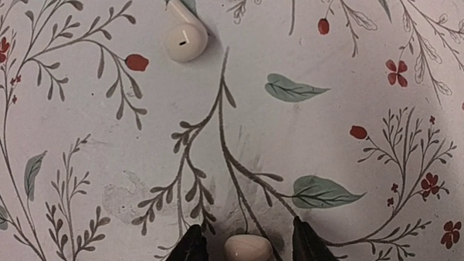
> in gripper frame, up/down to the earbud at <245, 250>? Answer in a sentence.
That's 0.1 cm down, gripper frame.
